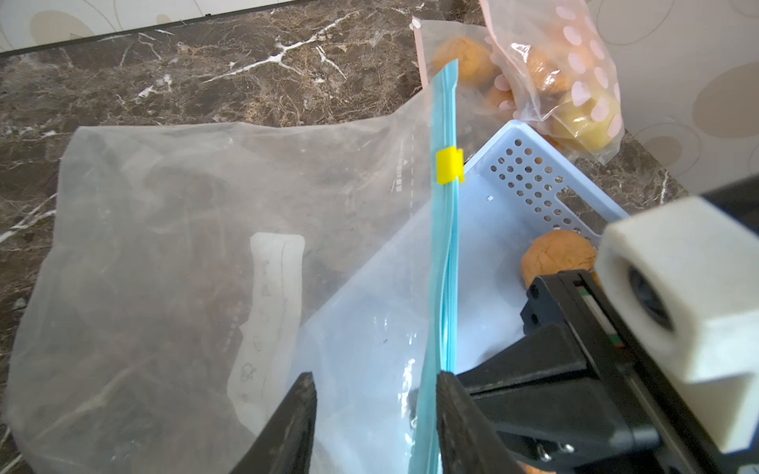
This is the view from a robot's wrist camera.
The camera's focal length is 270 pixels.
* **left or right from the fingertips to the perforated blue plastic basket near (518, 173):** Right
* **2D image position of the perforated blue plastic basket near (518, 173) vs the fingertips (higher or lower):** Higher
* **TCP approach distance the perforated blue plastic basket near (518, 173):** 26.5 centimetres
